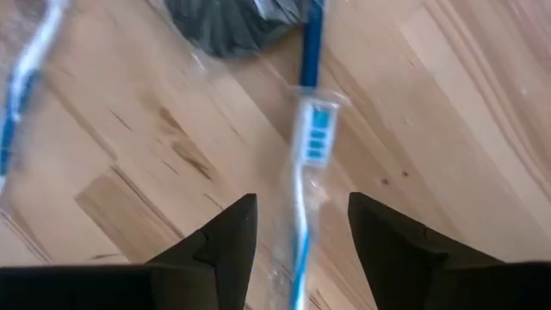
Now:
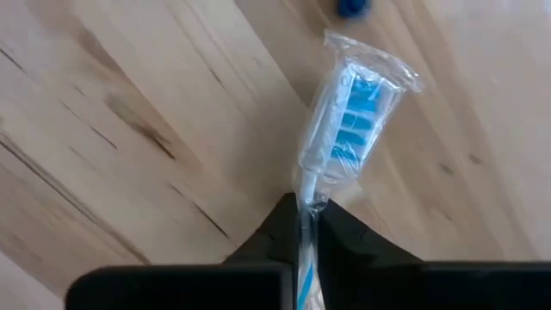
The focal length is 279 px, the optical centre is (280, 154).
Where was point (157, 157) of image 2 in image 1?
[200, 177]
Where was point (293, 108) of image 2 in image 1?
[279, 145]
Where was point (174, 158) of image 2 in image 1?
[209, 179]
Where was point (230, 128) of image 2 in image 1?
[242, 159]
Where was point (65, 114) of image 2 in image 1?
[150, 154]
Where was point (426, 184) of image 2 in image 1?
[373, 191]
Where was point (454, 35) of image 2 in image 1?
[376, 96]
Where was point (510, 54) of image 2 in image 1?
[416, 104]
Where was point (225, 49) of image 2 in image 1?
[238, 113]
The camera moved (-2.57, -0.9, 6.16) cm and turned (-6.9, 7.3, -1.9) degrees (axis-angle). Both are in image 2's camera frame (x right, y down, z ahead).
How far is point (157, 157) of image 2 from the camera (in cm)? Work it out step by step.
Same point in image 1: (200, 177)
Lens distortion: small
Without the rotation = (200, 177) rotated by (6.9, -7.3, 1.9) degrees = (160, 140)
Disparity in y = 140 - 157 = -17 px
Pixels from centre = 140 - 154 = -14 px
Depth = (focal length * move down - pixels from centre * move ahead) / disparity = (279 * (-0.9) - (-14) * 6.16) / (-17) = (-251.1 - (-86.24)) / (-17) = -164.86 / (-17) = 9.7 cm
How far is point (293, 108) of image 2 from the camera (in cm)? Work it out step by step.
Same point in image 1: (279, 145)
Lens distortion: small
Without the rotation = (279, 145) rotated by (6.9, -7.3, 1.9) degrees = (244, 110)
Disparity in x = 244 - 293 = -49 px
Pixels from centre = 244 - 280 = -36 px
Depth = (focal length * move right - pixels from centre * move ahead) / disparity = (279 * (-2.57) - (-36) * 6.16) / (-49) = (-717.03 - (-221.76)) / (-49) = -495.27 / (-49) = 10.1 cm
